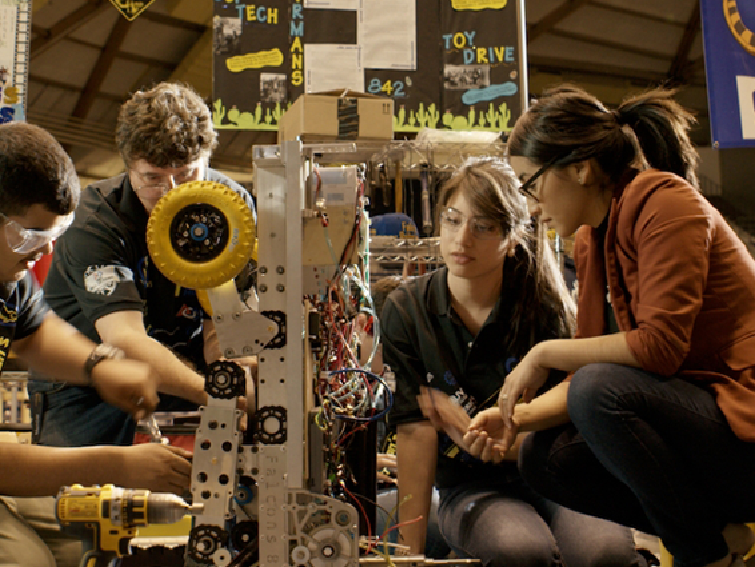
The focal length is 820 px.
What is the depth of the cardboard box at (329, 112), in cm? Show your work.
Edge pixels: (280, 118), (394, 116)
Physical span: about 32.5 cm
Span in pixels = sqrt((394 - 280)^2 + (118 - 116)^2) = 114 px
Depth = focal length * physical span / span in pixels = 820 * 32.5 / 114 = 233.8 cm
